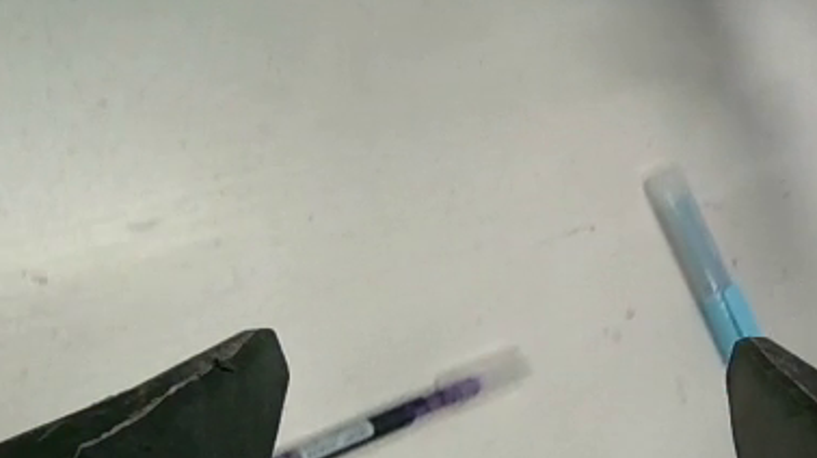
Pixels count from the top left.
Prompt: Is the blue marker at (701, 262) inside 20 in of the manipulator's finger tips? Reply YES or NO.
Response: YES

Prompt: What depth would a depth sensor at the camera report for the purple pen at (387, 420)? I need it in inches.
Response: 12.8 in

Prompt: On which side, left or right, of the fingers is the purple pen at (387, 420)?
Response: Left

